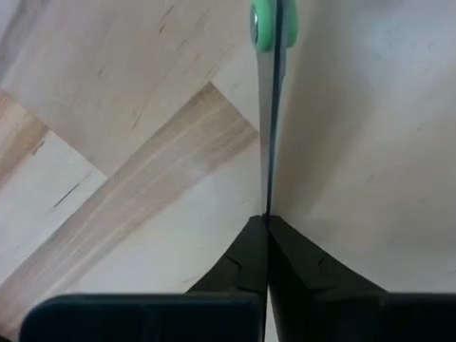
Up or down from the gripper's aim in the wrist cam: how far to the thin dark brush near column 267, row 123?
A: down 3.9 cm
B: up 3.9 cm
B
